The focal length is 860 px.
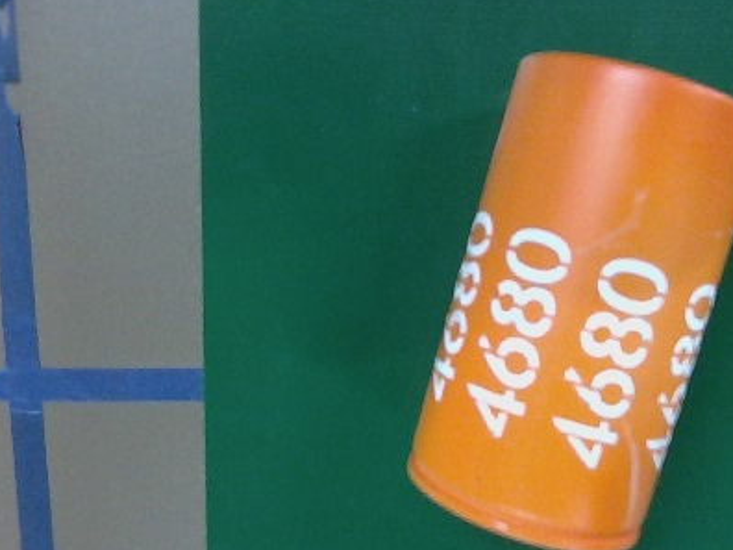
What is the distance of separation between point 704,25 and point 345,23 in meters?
0.07

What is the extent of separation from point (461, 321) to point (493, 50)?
0.06 metres

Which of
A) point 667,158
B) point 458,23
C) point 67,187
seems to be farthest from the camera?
point 67,187

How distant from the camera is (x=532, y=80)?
0.484 ft

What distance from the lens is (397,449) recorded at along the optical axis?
183 millimetres

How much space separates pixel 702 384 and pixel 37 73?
0.20 m

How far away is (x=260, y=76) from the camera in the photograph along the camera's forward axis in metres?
0.18

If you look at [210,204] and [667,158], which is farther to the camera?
[210,204]

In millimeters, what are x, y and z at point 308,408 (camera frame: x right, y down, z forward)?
(-12, 28, 185)

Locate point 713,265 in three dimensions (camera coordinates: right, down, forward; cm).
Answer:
(6.0, -0.2, 14.4)

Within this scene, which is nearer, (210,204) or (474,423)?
(474,423)

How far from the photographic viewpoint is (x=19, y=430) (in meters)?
0.27

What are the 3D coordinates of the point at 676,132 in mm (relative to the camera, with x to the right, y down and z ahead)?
(50, -23, 135)

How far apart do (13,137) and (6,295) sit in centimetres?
4.6

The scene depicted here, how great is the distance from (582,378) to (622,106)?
4.5 centimetres

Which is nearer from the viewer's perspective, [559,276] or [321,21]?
[559,276]

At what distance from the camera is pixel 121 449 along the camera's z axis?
10.49 inches

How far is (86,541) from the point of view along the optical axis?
0.27 meters

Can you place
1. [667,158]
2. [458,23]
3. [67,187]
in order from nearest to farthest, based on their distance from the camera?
1. [667,158]
2. [458,23]
3. [67,187]

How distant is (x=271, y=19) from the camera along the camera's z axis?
0.18 metres

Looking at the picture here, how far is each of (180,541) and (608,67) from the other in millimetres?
198

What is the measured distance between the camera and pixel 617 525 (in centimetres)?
14.3

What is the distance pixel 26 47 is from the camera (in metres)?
0.26
